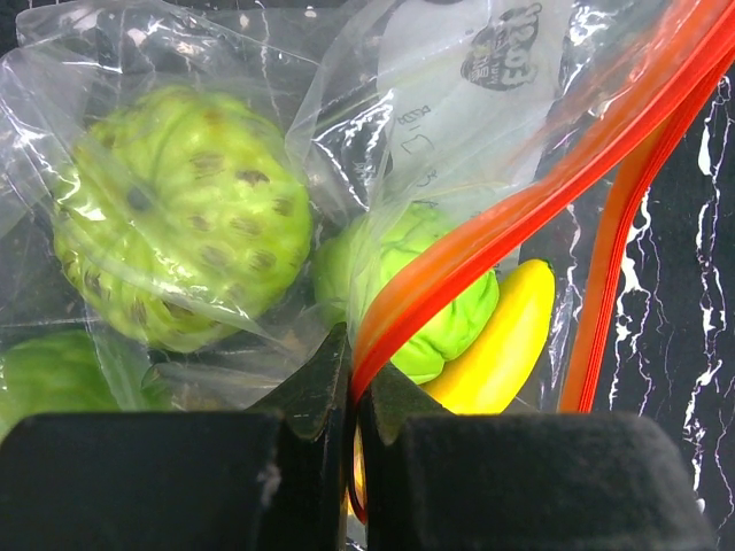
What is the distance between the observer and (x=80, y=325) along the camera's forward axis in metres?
0.171

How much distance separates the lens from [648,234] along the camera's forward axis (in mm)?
247

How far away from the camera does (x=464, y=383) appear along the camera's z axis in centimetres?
16.9

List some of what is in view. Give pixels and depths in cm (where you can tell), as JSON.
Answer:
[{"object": "clear plastic zip-top bag", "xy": [459, 103]}, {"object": "yellow toy banana", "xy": [511, 339], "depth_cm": 17.3}, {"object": "bumpy round green plastic fruit", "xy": [172, 218], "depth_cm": 13.6}, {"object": "pale-green cabbage-like ball", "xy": [455, 319], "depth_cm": 15.4}]

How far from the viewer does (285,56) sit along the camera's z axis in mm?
177

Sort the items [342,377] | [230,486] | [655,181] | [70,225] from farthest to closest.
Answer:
[655,181], [70,225], [342,377], [230,486]

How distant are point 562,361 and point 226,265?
0.194 metres

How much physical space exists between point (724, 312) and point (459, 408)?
0.218m

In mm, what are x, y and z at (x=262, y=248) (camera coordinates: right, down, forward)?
(-30, -9, 141)

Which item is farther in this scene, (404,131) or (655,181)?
(655,181)

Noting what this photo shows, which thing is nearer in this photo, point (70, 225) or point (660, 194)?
point (70, 225)

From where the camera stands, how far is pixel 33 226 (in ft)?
0.540

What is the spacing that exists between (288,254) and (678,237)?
0.231 m

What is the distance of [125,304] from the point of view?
14.1 centimetres

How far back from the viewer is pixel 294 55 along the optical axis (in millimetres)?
177

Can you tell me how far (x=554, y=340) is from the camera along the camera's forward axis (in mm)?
242

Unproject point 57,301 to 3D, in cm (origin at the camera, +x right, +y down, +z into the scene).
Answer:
(-11.7, 0.9, 17.2)

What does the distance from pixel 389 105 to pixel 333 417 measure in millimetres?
142
